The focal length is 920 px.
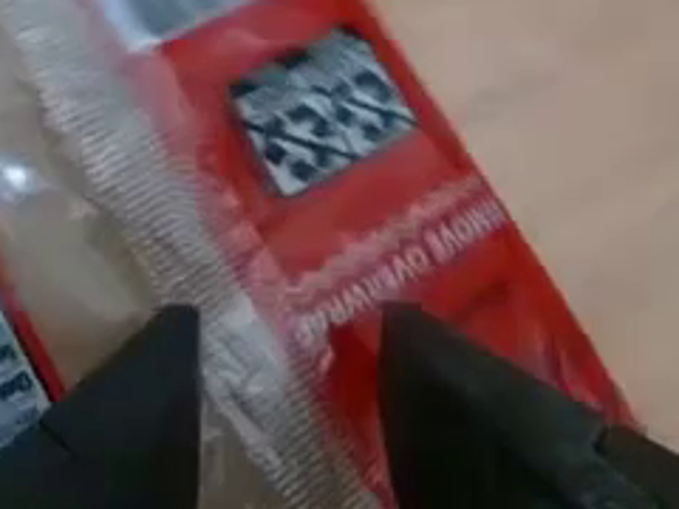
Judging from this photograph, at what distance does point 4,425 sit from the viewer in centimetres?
9.8

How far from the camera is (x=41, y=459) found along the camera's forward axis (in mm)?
66

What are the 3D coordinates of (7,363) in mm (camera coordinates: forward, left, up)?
(99, 37, -12)

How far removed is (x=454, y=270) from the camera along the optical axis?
4.91 inches

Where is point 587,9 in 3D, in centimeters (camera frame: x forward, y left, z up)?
(15.0, -3.9, 3.9)

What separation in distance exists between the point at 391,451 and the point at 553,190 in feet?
0.188

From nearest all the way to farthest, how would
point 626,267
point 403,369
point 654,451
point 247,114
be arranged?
point 654,451
point 403,369
point 247,114
point 626,267

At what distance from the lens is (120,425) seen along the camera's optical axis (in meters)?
0.073

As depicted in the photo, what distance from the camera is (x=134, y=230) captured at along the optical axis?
107 mm

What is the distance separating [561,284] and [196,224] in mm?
57

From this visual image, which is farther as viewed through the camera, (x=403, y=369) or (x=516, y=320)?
(x=516, y=320)

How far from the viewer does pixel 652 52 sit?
0.503 ft

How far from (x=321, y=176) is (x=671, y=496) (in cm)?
6.3

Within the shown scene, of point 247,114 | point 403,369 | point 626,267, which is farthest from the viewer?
point 626,267

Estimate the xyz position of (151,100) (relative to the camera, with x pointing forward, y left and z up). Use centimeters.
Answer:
(11.0, 2.3, 1.9)

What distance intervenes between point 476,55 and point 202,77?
1.84 inches

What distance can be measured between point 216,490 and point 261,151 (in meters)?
0.041

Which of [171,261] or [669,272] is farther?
[669,272]

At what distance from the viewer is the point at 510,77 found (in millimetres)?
142

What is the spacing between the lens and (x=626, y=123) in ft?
0.489

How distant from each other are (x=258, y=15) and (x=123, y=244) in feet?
0.119

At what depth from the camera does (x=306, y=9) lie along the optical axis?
123 mm

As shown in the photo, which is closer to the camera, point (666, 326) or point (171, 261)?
point (171, 261)
